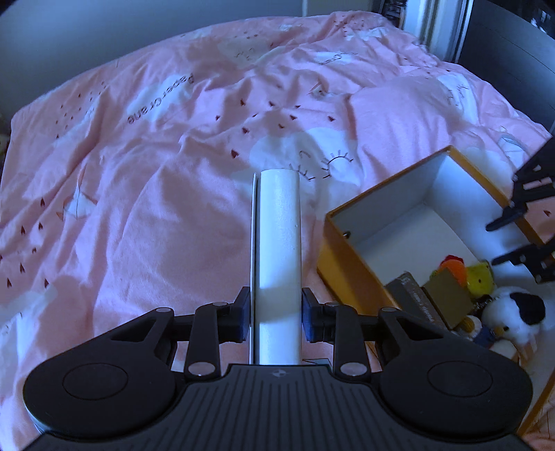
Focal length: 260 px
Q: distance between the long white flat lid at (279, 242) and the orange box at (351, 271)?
110 millimeters
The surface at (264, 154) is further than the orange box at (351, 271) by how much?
144 millimeters
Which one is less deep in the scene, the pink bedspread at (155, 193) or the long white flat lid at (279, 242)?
the long white flat lid
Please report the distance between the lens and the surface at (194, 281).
248 millimeters
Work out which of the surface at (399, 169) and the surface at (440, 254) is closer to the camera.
the surface at (440, 254)
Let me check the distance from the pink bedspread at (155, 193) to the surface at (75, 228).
162 millimeters
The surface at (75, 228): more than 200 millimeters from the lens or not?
yep
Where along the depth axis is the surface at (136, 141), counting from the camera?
415 millimeters
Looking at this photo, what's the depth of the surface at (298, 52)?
666 millimeters
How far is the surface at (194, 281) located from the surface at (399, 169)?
341 millimeters
